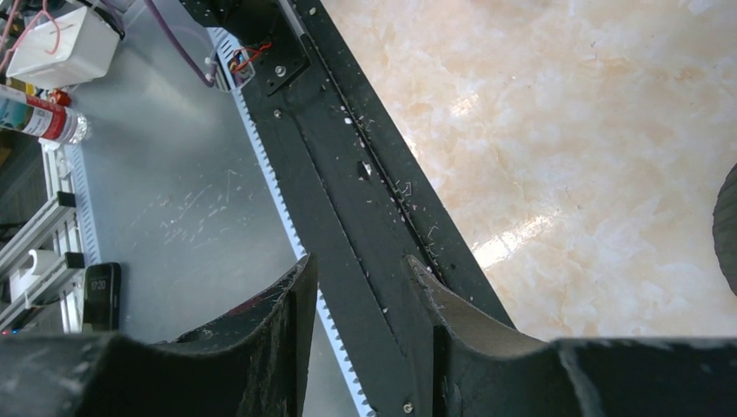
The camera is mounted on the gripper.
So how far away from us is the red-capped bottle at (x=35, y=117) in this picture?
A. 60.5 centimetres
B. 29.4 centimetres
A.
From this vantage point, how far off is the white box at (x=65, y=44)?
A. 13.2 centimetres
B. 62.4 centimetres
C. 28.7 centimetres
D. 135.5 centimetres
B.
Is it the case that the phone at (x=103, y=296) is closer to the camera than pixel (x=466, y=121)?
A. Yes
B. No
B.
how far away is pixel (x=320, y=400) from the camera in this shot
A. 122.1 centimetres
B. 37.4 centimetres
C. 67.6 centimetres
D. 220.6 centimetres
B.
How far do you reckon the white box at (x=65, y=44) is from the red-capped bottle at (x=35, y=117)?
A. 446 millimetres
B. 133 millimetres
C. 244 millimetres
B.
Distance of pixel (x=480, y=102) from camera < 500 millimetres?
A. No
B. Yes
B.
